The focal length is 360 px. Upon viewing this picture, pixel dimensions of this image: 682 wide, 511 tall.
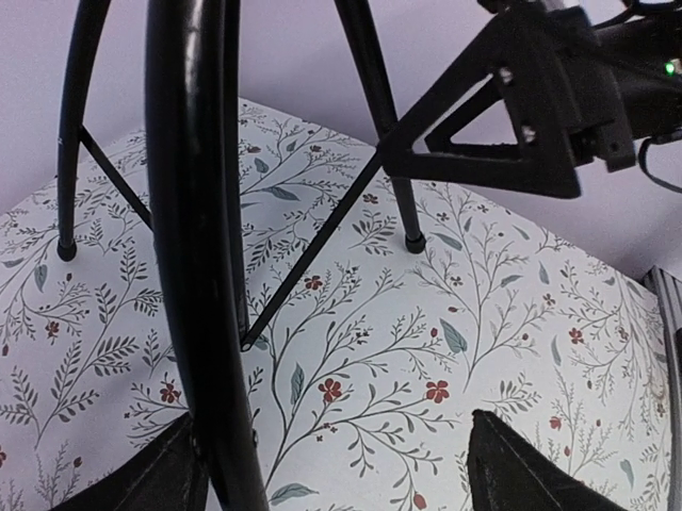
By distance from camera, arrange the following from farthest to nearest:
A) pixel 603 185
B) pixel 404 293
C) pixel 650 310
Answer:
pixel 603 185, pixel 650 310, pixel 404 293

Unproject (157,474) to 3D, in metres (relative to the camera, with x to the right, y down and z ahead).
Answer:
(-0.039, 0.049, 0.062)

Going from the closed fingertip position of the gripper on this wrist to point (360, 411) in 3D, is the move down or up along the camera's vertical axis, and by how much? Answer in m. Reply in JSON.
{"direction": "down", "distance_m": 0.053}

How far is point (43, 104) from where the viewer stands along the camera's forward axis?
28.8 centimetres

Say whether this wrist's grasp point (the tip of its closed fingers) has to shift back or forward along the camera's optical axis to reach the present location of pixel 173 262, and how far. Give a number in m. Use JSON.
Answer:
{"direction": "back", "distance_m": 0.031}

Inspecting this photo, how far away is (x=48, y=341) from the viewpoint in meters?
0.206

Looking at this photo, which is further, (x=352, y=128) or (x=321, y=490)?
(x=352, y=128)

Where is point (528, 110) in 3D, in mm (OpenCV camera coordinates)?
(62, -46, 102)

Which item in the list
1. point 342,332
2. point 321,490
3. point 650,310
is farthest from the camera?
point 650,310

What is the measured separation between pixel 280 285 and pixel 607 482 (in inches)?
11.92

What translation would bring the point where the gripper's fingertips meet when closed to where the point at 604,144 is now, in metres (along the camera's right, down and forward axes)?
(0.098, -0.091, 0.011)

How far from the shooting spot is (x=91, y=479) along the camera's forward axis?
0.505ft

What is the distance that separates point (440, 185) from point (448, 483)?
0.319 meters

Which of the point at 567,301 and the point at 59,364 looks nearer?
the point at 59,364

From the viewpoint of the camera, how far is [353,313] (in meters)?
0.272

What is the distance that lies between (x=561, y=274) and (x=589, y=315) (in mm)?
57

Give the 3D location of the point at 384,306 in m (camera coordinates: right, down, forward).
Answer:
(0.036, 0.044, 0.281)

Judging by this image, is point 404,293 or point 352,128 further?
point 352,128

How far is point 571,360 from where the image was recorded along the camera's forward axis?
0.873 feet

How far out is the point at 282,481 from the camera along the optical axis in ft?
0.594

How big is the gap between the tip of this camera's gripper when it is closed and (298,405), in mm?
135

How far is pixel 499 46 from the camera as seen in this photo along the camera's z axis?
0.100m

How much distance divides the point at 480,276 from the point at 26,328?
0.394m

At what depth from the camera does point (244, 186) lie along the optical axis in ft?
1.171

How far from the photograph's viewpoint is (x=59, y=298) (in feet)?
0.762

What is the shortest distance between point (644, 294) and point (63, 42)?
2.442 ft

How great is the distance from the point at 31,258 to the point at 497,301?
1.403ft
